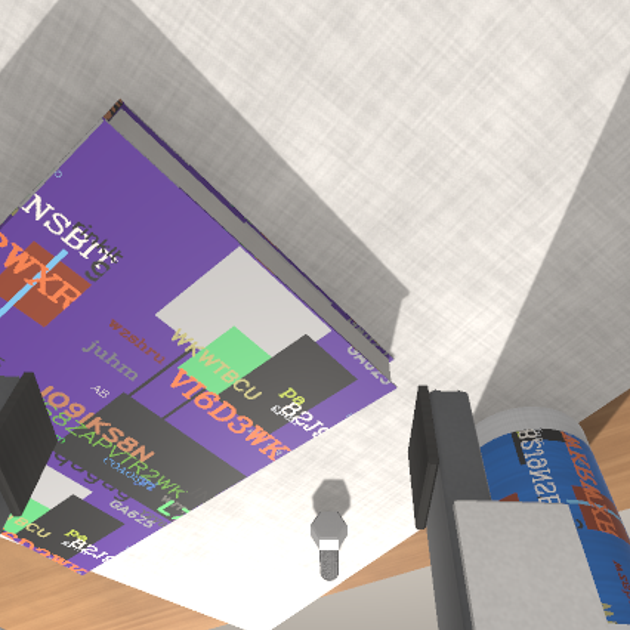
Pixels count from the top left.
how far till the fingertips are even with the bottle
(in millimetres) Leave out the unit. 93
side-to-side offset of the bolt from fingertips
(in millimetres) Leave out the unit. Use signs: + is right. +16
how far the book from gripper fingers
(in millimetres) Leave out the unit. 159
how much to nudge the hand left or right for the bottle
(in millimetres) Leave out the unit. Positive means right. +127
